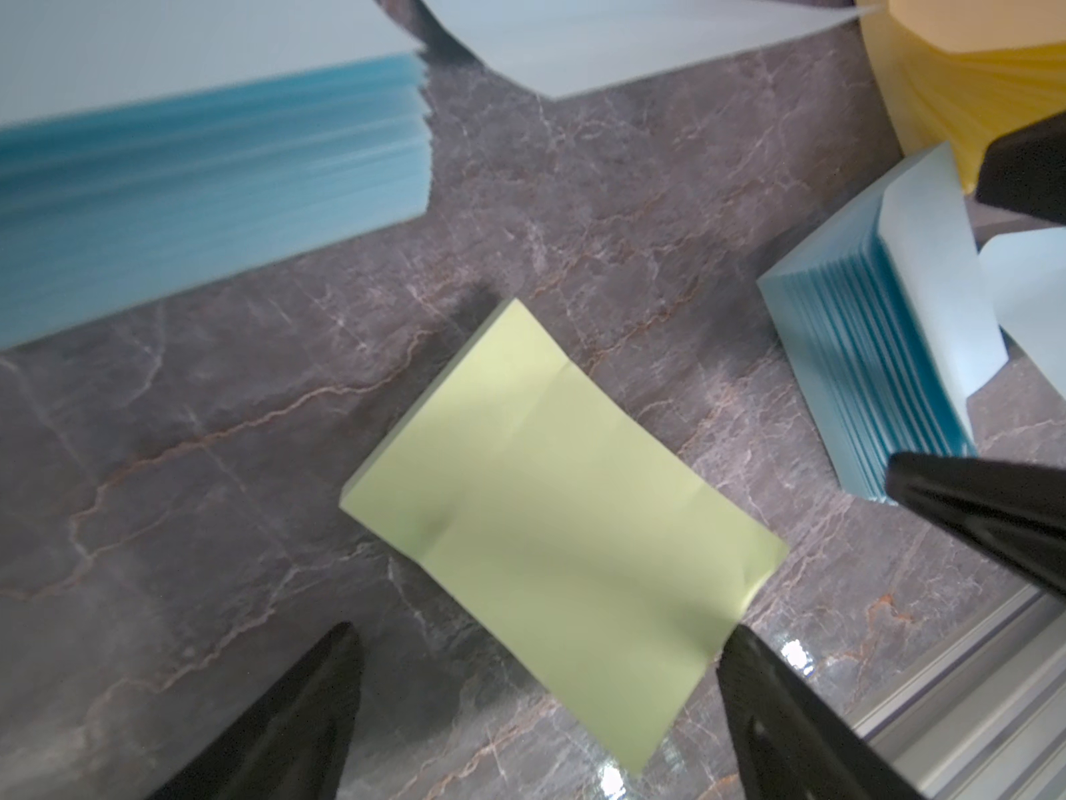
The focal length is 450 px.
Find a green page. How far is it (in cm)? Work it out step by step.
Pixel: (552, 454)
Opposite edges: (421, 398), (711, 662)
Size in pixels = √((711 − 421)² + (662 − 398)²) = 392 px
True size ≈ 7.5 cm
Distance = focal length × true size ÷ size in pixels = 450 × 7.5 ÷ 392 = 8.6 cm
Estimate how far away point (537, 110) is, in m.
0.102
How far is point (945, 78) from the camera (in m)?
0.130
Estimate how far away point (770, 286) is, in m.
0.127
